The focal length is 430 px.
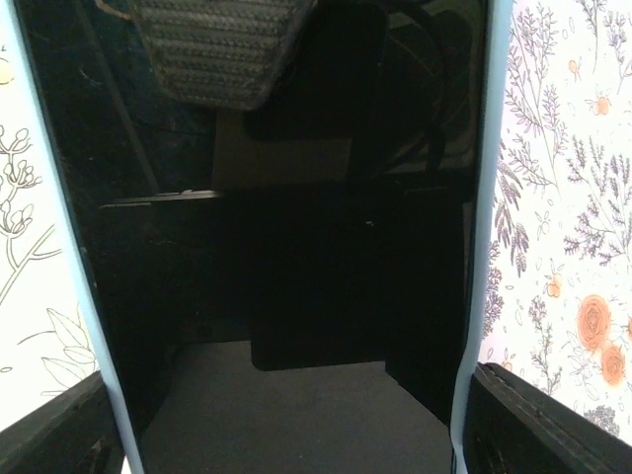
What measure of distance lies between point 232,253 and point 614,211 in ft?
1.105

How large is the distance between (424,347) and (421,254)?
0.022 meters

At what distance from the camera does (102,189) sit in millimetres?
80

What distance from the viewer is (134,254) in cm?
8.4

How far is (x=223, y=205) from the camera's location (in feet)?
0.277

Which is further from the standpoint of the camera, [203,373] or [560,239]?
[560,239]

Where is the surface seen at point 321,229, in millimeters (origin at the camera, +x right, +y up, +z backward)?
(1, 2, -90)

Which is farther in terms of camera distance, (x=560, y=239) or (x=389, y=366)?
(x=560, y=239)

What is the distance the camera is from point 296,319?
95 millimetres

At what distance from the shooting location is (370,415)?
0.339 feet

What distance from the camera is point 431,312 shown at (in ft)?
0.311

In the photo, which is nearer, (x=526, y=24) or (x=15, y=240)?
(x=15, y=240)

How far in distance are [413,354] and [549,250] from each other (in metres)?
0.231

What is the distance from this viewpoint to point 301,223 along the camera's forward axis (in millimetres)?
88

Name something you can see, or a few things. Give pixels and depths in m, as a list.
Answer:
- black phone (283, 247): 0.090 m

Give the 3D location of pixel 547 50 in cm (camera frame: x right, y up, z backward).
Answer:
(15.2, 12.3, -28.9)

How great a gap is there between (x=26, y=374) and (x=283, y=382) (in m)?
0.104

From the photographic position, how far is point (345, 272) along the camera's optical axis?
3.67 inches
